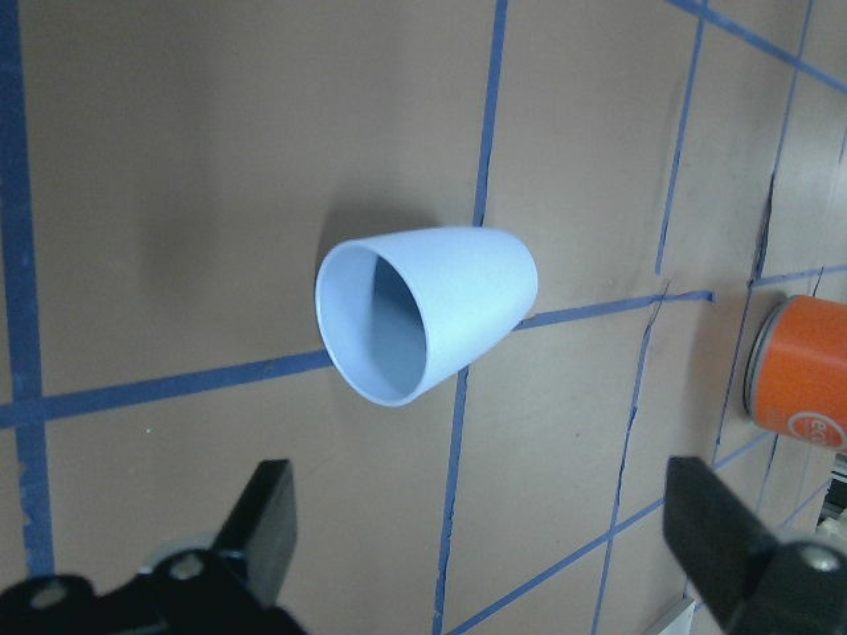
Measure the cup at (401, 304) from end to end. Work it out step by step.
True size ≈ 11.3 cm
Opposite edges: (328, 353), (510, 234)
Size in pixels = √((510 − 328)² + (353 − 234)²) = 217 px
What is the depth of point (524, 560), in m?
0.516
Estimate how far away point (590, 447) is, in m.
0.548
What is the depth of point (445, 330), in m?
0.269
